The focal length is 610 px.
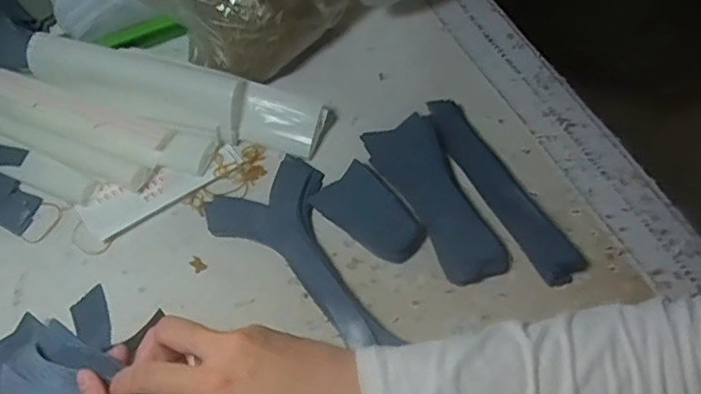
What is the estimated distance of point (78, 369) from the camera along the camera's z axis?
0.35 metres

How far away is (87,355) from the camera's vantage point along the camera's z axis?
353mm

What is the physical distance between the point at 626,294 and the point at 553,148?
0.499ft

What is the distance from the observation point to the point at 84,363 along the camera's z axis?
0.35 meters

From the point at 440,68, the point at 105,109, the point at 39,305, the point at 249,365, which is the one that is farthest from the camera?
the point at 440,68

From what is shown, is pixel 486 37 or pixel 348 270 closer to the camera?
pixel 348 270

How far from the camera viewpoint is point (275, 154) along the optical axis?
58.6cm

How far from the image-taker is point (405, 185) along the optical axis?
1.841 ft

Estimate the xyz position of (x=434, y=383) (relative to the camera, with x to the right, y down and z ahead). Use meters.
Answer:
(0.045, 0.099, 0.323)

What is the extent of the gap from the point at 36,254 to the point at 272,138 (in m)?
0.23

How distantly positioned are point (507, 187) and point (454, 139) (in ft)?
0.23

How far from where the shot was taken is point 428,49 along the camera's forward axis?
2.131 feet

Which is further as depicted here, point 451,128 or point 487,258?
point 451,128

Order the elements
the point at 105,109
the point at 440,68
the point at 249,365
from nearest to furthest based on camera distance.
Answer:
the point at 249,365
the point at 105,109
the point at 440,68

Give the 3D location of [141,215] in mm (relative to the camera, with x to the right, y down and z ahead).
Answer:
(-189, 17, 551)

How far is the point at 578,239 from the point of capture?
545 mm

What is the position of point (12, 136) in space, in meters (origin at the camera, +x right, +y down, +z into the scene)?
(-0.312, -0.056, 0.562)

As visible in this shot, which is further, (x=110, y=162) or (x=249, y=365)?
(x=110, y=162)

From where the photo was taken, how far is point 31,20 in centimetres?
61.8

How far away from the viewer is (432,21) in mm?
673

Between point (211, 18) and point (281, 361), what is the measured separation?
1.194 ft

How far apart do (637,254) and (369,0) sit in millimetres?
341

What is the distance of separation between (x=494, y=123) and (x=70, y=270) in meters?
0.42
